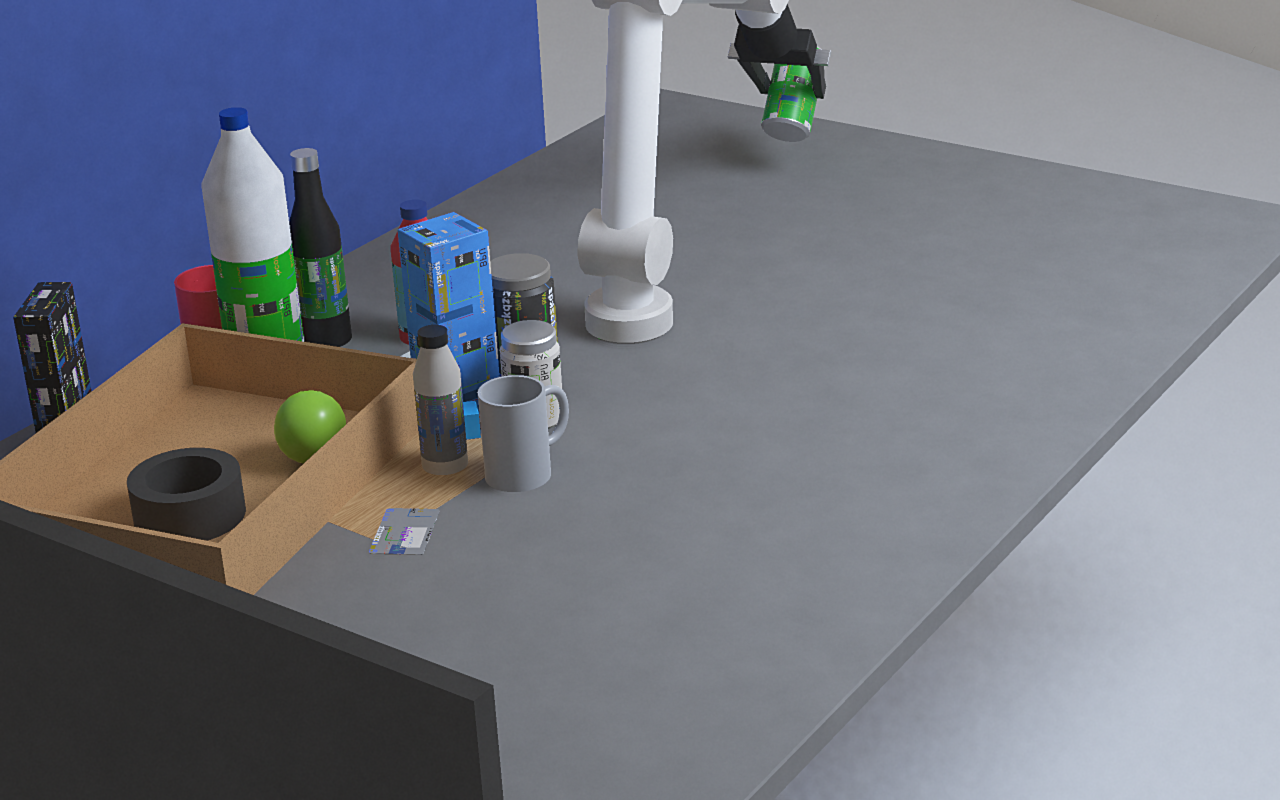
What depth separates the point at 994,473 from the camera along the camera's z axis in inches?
85.78

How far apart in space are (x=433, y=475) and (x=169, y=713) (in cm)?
69.9

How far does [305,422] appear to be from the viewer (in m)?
2.20

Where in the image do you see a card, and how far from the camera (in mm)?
(404,531), 2124 mm

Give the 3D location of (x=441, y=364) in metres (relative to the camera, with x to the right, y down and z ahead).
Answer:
(-0.199, -0.036, 2.172)

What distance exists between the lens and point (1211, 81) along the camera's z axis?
538.8 cm

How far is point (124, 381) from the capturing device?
229.9 centimetres

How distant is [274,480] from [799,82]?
997mm

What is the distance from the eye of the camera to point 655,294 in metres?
2.51

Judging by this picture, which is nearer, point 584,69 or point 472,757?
point 472,757

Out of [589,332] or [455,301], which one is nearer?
[455,301]

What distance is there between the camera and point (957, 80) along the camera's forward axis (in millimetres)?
5473

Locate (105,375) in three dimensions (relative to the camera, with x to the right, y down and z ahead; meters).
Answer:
(-0.679, -0.031, 2.747)

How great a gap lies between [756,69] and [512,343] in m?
0.75

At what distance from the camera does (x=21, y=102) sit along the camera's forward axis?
253.2 centimetres

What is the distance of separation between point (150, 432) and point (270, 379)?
143 millimetres

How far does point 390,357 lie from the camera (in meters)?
2.30

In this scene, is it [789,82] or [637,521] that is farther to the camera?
[789,82]

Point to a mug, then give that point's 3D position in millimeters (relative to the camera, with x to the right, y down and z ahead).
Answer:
(518,431), at (-121, 31, 2154)
